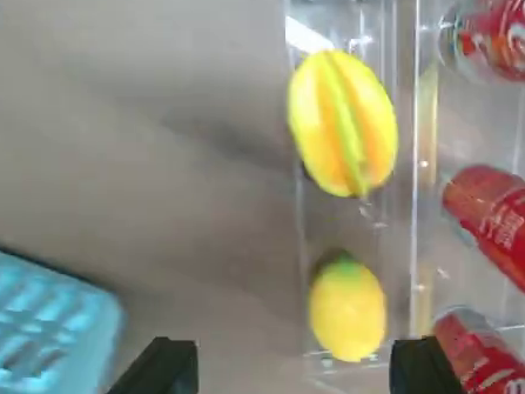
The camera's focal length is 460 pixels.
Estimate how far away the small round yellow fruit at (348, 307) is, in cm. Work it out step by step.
Physical size ≈ 6.0 cm
Opposite edges: (308, 307), (386, 307)
Size in the image = 386 − 308 = 78 px
Distance from the camera = focal length × physical size / size in the image = 460 × 6.0 / 78 = 35.4 cm
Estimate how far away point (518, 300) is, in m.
0.430
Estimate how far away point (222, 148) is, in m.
0.346
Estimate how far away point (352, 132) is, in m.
0.288
